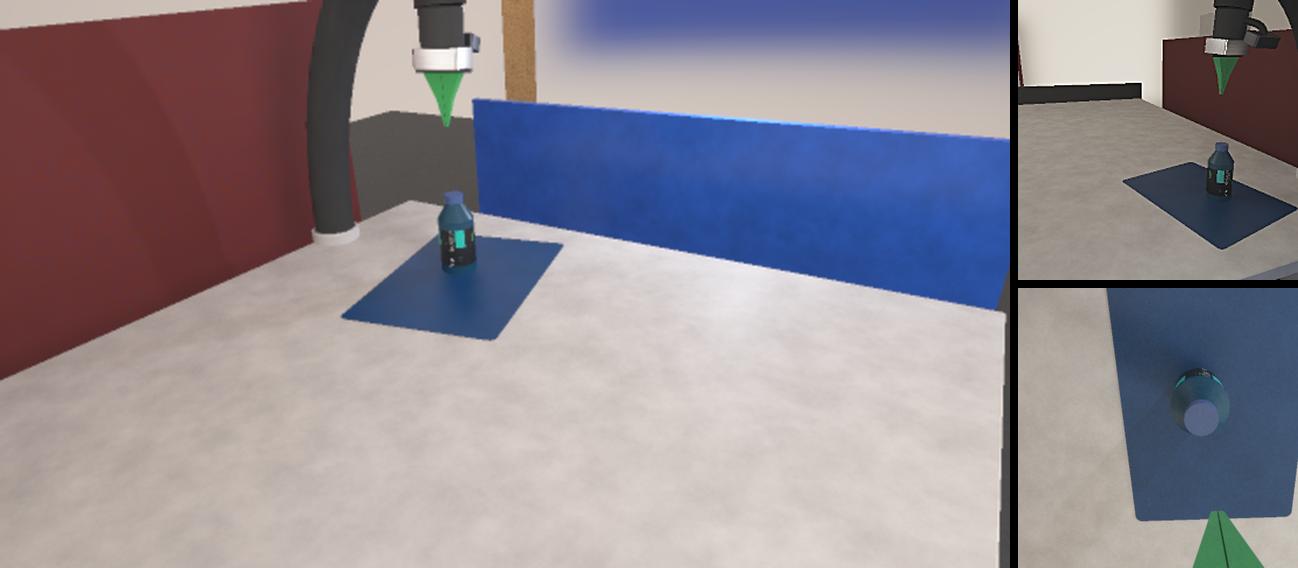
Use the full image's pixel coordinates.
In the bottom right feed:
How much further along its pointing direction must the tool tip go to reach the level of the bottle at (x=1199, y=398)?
13 centimeters.
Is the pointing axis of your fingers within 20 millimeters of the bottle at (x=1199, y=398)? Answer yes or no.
No.
